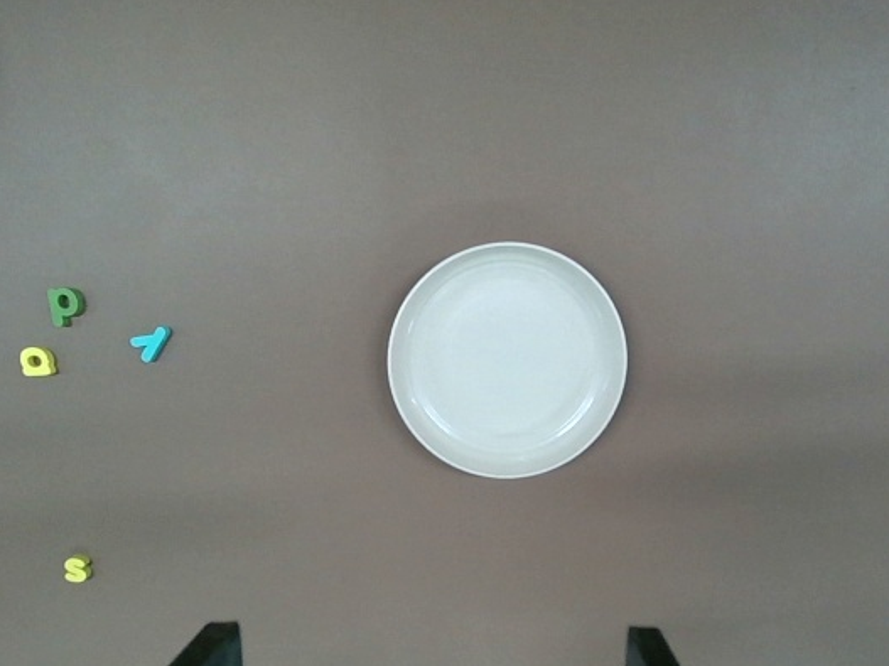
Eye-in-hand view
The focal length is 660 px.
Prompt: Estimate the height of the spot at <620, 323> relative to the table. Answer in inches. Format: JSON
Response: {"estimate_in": 0.9}

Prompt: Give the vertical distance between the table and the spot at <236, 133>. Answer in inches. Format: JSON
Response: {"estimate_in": 0.0}

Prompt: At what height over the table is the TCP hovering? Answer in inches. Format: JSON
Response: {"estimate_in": 16.3}

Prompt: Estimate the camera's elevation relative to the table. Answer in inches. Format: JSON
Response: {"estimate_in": 22.0}

